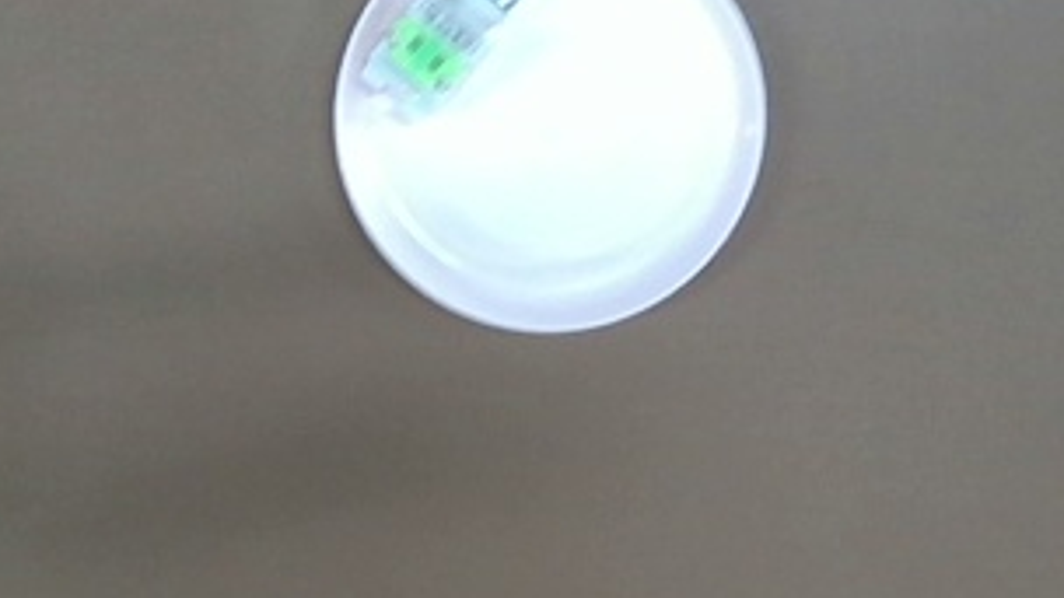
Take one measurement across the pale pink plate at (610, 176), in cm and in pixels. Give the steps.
Real size: about 18.8 cm
Edges: (334, 118), (768, 118)
Apparent size = 768 - 334 = 434 px
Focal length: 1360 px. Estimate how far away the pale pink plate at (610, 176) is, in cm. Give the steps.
Depth = focal length * real size / apparent size = 1360 * 18.8 / 434 = 58.9 cm
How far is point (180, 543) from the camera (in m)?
0.634
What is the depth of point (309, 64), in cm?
60.0
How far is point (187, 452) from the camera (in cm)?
62.7
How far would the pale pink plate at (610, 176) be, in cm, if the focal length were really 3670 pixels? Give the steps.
Depth = focal length * real size / apparent size = 3670 * 18.8 / 434 = 159.0 cm
